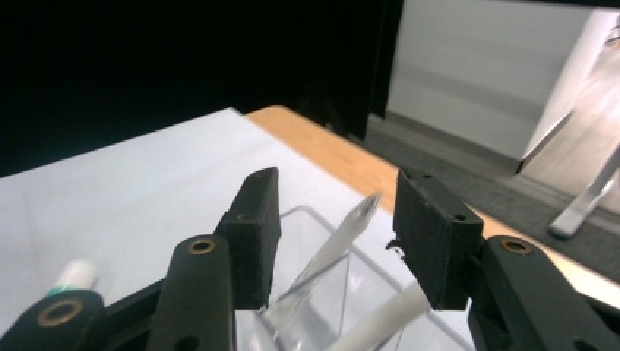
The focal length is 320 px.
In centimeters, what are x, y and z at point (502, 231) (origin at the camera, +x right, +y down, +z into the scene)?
(20.8, 6.1, 34.2)

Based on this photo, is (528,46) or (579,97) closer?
(528,46)

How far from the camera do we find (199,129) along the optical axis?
492 mm

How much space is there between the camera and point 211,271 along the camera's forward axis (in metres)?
0.060

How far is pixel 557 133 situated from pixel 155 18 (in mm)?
2013

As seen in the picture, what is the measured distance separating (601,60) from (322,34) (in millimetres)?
2992

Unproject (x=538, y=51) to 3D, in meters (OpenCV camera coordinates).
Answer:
(0.883, -0.474, 1.213)

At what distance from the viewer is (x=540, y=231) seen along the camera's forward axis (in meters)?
1.164

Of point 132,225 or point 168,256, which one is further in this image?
point 132,225

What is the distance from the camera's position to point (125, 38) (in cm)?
72.5

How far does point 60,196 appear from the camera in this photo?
366 millimetres

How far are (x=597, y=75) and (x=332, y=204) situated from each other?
3195 millimetres

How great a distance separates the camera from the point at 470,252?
7.2 centimetres

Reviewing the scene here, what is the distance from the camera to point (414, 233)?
9.0 centimetres

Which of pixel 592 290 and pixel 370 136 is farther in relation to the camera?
pixel 370 136

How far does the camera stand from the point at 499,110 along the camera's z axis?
1405 millimetres

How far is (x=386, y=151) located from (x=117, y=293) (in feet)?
4.846
